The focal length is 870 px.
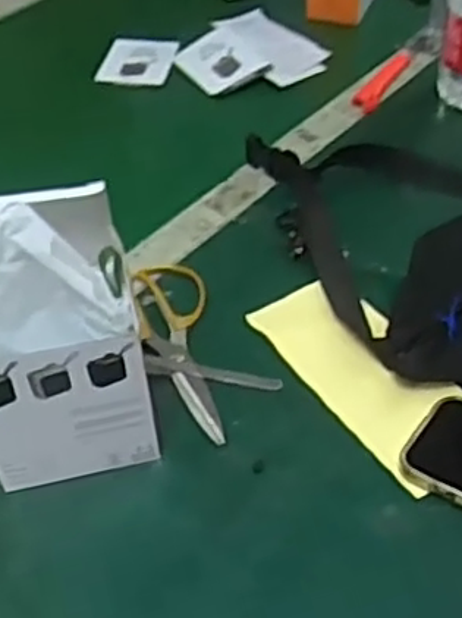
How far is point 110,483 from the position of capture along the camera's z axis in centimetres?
52.8

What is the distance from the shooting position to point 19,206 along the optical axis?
44.9cm

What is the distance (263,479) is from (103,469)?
0.10 meters

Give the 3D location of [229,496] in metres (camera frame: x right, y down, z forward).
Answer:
(-0.001, 0.114, 0.519)

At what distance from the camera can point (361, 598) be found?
45.2 cm

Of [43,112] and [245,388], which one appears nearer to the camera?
[245,388]

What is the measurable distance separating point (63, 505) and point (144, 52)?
22.76 inches

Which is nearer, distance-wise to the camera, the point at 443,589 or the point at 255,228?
the point at 443,589

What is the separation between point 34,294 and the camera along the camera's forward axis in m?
0.47

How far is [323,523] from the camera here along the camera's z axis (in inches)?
19.44

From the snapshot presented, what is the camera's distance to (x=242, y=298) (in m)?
0.65

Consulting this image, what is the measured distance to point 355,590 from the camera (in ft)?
1.49

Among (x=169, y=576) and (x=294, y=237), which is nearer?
(x=169, y=576)

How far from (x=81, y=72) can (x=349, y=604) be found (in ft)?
2.17

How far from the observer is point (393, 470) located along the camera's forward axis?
0.53 meters

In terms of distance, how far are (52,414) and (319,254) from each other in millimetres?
267

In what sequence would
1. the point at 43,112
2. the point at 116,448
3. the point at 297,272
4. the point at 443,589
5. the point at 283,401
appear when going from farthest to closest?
the point at 43,112, the point at 297,272, the point at 283,401, the point at 116,448, the point at 443,589

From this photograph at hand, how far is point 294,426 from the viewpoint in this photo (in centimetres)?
55.8

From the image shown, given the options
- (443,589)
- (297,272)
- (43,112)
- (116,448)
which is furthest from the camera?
(43,112)

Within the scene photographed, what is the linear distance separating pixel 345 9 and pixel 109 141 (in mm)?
324

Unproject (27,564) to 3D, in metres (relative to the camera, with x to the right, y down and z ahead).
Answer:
(-0.114, 0.144, 0.484)

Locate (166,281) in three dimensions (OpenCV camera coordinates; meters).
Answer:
(-0.048, -0.020, 0.665)

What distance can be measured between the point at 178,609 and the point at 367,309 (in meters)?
0.27
